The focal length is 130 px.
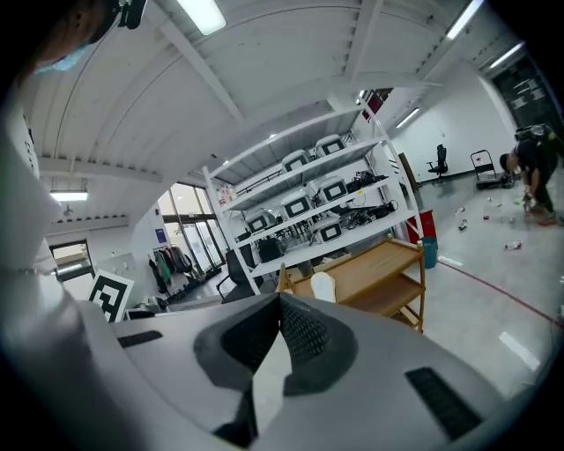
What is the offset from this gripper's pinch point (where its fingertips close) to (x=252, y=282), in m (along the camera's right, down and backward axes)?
(-0.306, 0.537, -1.285)

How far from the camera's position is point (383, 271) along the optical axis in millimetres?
481

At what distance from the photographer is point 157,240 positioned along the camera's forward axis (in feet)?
10.128

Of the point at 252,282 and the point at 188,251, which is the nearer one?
the point at 252,282

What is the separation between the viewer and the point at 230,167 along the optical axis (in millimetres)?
1390

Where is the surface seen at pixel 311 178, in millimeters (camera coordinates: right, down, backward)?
(401, -662, -1665)

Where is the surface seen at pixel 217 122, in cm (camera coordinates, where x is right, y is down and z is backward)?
(-97.7, -162.6, -161.5)

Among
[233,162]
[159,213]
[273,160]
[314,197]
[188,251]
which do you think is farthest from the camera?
[188,251]

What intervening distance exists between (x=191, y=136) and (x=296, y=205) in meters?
1.973

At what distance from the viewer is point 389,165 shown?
1.374 meters

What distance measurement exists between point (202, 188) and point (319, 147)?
23.084 feet

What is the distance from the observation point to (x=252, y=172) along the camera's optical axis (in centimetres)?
175.9

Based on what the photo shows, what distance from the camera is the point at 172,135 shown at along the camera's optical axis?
1.379 meters

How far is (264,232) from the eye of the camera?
1.301 metres

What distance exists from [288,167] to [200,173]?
5.696 m

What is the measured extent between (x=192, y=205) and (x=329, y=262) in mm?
6388

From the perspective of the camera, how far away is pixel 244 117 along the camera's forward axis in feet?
5.431

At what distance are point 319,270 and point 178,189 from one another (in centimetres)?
648.8

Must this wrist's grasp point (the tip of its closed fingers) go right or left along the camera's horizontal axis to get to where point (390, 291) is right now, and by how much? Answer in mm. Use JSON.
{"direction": "right", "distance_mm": 614}

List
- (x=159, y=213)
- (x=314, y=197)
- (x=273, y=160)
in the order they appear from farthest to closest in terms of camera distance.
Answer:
1. (x=159, y=213)
2. (x=273, y=160)
3. (x=314, y=197)

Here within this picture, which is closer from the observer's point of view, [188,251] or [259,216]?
[259,216]

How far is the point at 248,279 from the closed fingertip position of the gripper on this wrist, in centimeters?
142.2

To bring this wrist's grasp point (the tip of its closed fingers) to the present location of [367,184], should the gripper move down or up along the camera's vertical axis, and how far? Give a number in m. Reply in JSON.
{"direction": "up", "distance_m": 0.543}

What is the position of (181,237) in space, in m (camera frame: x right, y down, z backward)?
(-3.804, 0.334, -4.444)

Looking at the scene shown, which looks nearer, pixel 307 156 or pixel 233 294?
pixel 307 156

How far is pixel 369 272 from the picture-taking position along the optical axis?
0.532 metres

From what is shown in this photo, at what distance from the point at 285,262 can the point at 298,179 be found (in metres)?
0.964
